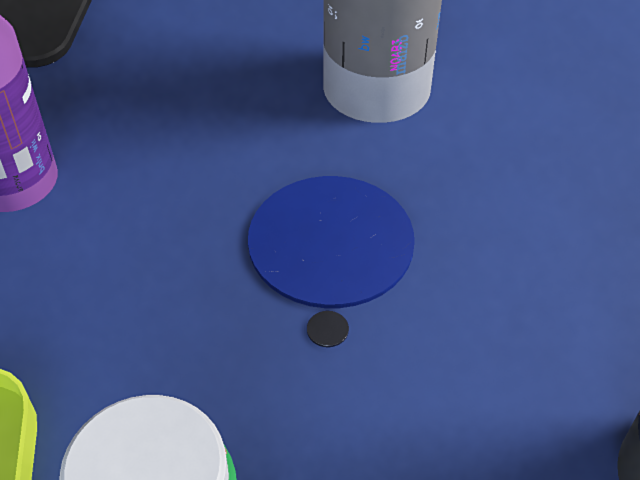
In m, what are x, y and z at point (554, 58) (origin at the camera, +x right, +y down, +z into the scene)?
(0.170, -0.132, 0.676)

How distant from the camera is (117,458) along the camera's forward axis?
1.041 feet

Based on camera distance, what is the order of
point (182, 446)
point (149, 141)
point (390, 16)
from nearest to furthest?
point (182, 446) → point (390, 16) → point (149, 141)

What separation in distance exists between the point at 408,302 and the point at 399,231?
0.05 m

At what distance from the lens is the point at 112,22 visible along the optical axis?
0.70 metres

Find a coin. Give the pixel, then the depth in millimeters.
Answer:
[327,328], 524 millimeters

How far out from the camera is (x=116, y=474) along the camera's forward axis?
0.31 meters

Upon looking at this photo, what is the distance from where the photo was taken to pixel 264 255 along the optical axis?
1.820ft

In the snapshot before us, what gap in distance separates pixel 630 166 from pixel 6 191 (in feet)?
1.30

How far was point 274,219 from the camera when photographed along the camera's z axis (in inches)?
22.54

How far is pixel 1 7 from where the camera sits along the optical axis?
27.48 inches

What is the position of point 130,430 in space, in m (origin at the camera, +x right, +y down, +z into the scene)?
(-0.066, 0.066, 0.324)

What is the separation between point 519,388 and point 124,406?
0.25 meters

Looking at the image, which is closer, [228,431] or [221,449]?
[221,449]

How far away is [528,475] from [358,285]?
0.14 m

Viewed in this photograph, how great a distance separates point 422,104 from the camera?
641 mm

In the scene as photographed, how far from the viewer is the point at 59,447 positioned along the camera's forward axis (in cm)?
47.9

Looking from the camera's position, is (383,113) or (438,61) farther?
(438,61)
